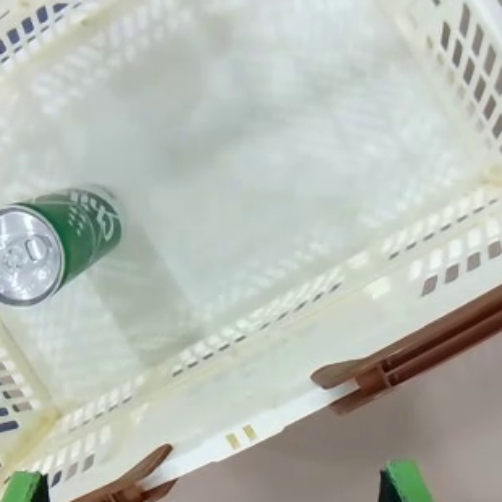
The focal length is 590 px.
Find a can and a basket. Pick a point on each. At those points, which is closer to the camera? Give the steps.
Can: pixel (31, 246), depth ~ 27.6 cm
Basket: pixel (370, 136), depth ~ 36.5 cm
Comparison: 27.6 < 36.5
Closer to the camera: can
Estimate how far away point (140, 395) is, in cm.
38.5
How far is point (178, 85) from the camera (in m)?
0.373
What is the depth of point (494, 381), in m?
0.398
